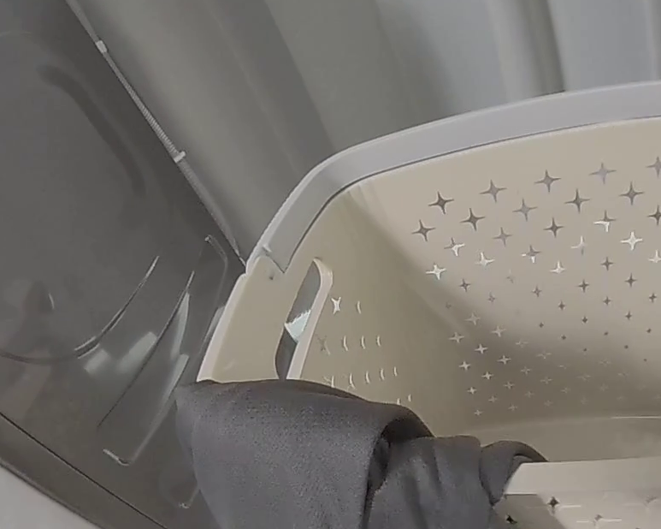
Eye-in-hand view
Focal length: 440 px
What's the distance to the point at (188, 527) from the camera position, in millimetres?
About 361 millimeters.
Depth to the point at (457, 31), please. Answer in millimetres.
About 564 millimeters.
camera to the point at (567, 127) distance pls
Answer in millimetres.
About 300 millimeters.
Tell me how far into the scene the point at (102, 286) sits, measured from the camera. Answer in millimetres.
About 373 millimeters.
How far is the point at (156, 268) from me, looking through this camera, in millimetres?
About 445 millimeters.
